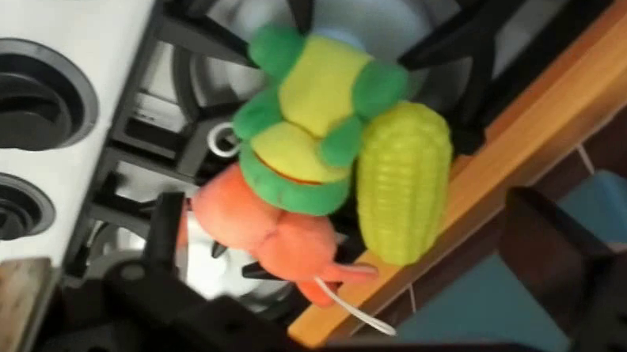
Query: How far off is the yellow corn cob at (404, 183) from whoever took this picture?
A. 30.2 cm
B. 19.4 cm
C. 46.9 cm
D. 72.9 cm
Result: B. 19.4 cm
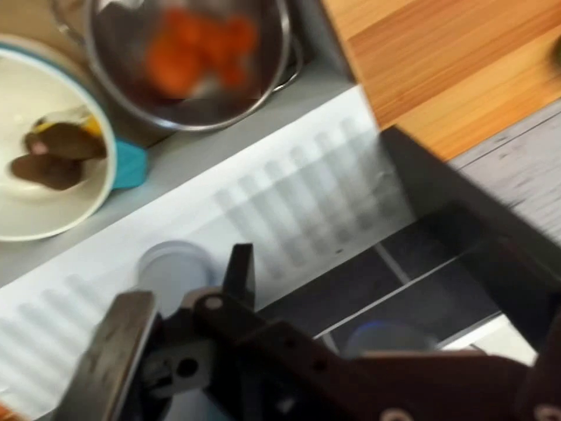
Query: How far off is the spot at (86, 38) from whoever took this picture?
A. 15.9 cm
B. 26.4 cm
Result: B. 26.4 cm
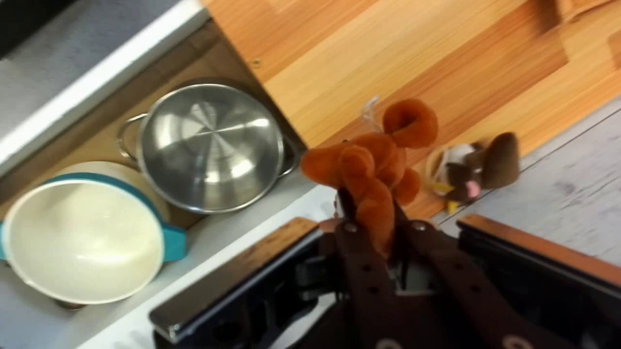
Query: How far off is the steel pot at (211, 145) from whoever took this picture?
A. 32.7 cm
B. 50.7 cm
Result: A. 32.7 cm
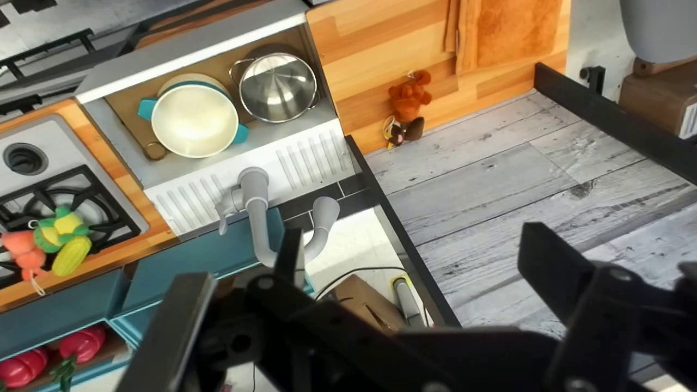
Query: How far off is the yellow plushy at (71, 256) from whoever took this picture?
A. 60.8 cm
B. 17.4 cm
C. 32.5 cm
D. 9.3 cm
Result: A. 60.8 cm
